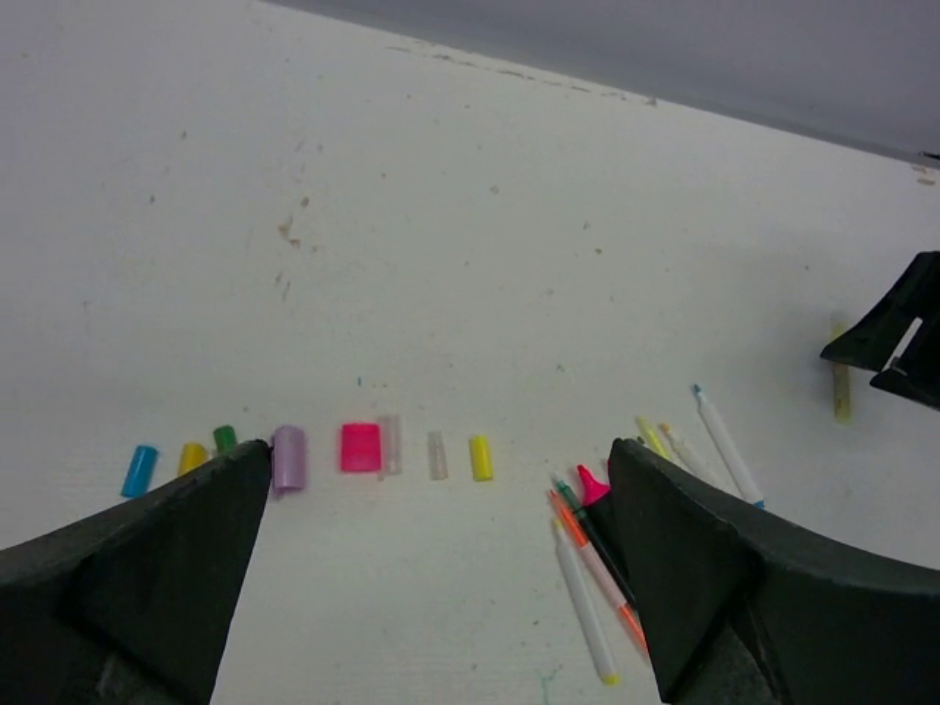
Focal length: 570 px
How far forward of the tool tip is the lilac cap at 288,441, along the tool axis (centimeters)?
Close to 11.9cm.

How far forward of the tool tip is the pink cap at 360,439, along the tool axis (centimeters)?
Close to 13.2cm.

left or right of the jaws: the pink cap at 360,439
Left, judging by the image.

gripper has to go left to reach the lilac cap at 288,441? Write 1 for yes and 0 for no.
1

